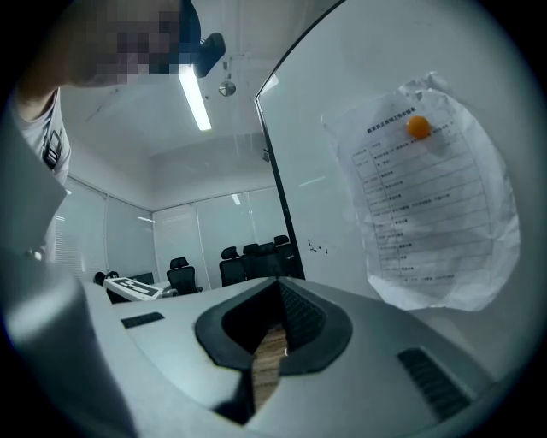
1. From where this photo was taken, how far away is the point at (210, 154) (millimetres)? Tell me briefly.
In camera coordinates, the point at (210, 154) has a depth of 2753 millimetres.
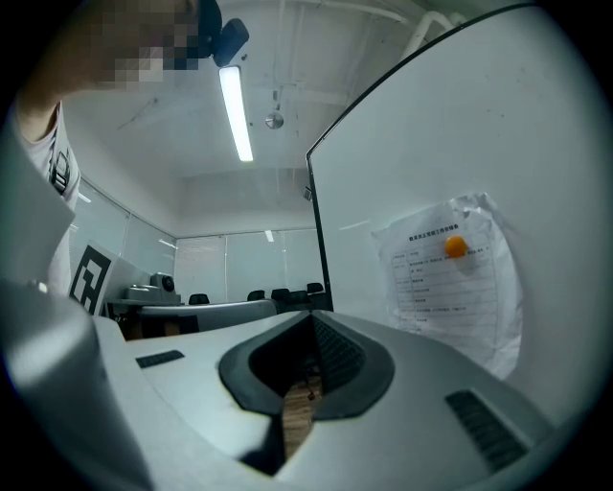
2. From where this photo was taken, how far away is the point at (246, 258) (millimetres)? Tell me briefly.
In camera coordinates, the point at (246, 258) has a depth of 2651 millimetres.
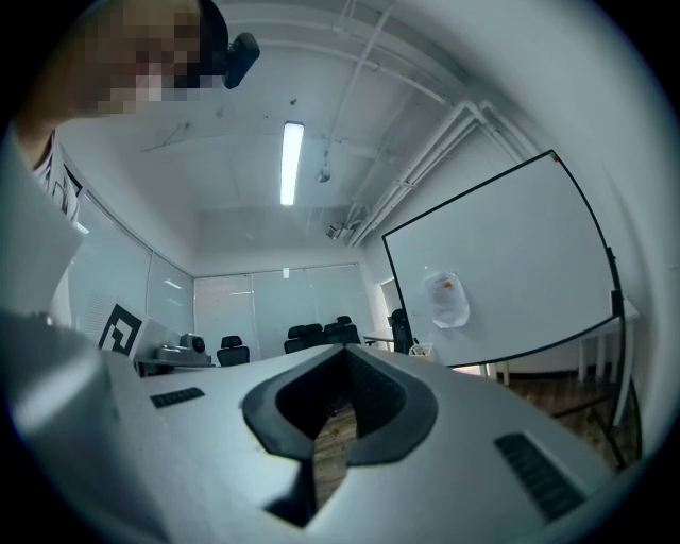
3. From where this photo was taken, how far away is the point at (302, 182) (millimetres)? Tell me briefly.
In camera coordinates, the point at (302, 182) has a depth of 2668 millimetres.
